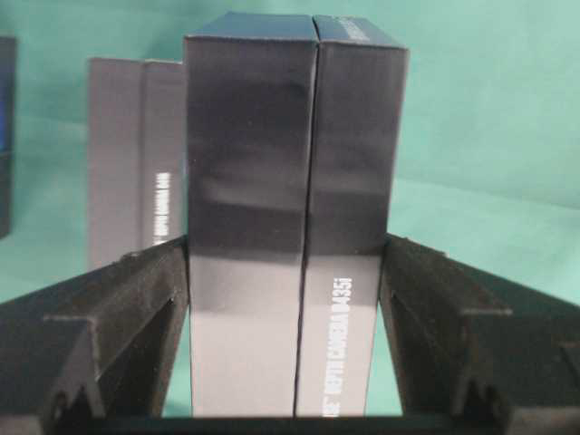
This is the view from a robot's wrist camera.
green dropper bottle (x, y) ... green dropper bottle not visible
black box position in the image ... (291, 180)
